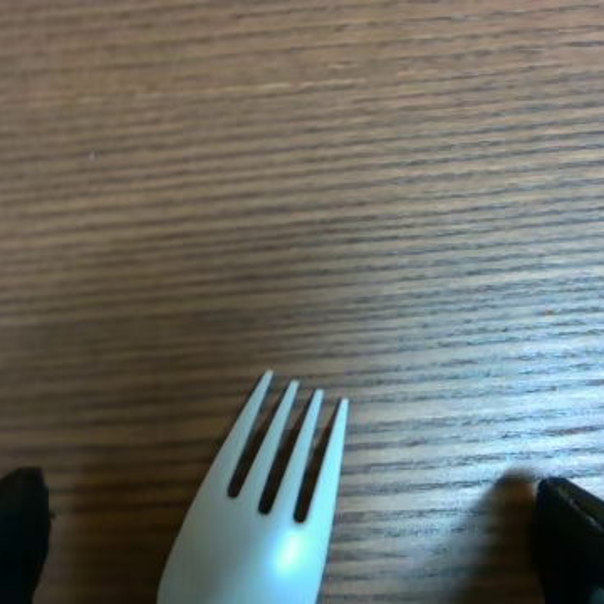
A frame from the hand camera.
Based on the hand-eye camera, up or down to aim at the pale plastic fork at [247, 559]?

Down

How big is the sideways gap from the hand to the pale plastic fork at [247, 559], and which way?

Left: 0.007 metres

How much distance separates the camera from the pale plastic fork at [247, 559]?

0.096 metres

